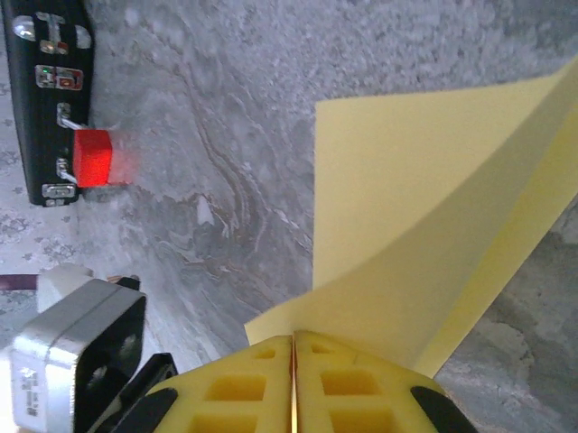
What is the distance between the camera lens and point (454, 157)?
88 mm

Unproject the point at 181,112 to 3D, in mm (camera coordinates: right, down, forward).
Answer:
(-67, -65, 219)

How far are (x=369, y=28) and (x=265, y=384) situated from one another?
4.01 inches

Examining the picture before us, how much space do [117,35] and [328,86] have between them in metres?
0.27

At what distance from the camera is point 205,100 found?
0.19 m

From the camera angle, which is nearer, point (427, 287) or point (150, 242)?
point (427, 287)

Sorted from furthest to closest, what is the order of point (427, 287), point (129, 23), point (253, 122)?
1. point (129, 23)
2. point (253, 122)
3. point (427, 287)

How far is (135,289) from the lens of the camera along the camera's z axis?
6.07 inches

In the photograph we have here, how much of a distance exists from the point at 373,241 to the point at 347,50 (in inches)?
2.47

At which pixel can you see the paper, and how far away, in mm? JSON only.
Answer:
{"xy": [424, 226], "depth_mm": 97}

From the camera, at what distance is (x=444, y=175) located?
0.09 meters

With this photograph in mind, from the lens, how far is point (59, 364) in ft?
0.35

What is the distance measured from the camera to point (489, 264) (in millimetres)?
85

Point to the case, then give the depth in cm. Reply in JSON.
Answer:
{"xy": [41, 90], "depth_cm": 37.7}

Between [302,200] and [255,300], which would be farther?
[255,300]

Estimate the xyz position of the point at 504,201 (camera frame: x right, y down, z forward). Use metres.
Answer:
(0.049, -0.004, 0.081)

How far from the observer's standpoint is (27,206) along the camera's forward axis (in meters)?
0.61

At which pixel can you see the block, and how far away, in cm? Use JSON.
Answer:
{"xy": [91, 156], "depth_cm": 36.0}

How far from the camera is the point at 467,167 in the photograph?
0.09m
